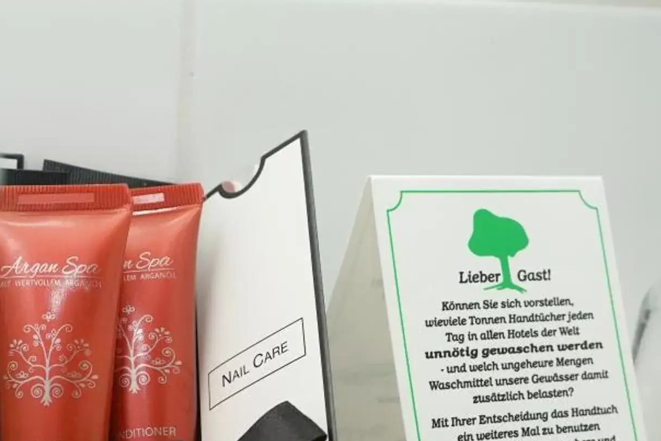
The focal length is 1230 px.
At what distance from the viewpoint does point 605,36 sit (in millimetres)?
592

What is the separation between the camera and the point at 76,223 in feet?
1.41

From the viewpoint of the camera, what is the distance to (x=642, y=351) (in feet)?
1.97

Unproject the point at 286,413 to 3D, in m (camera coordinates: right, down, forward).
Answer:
(-0.01, 0.06, 0.40)

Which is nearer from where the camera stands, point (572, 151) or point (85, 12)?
point (85, 12)

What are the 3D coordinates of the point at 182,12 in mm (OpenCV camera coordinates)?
(-61, -84, 505)

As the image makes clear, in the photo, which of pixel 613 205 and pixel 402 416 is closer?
pixel 402 416

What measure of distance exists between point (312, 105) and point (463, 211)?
0.31 ft

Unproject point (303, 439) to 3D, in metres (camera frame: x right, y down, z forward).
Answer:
(-0.01, 0.07, 0.39)

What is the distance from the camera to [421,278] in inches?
18.1

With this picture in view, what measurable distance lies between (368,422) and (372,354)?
36 mm

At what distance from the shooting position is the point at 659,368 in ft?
1.98

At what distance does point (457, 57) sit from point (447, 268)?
130 mm

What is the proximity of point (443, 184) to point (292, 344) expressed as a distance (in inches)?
3.8

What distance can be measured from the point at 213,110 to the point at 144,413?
141 millimetres

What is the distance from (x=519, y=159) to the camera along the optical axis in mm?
585

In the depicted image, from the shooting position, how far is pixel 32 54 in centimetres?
48

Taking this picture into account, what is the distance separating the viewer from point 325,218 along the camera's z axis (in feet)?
1.80

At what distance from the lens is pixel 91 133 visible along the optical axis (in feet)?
1.62
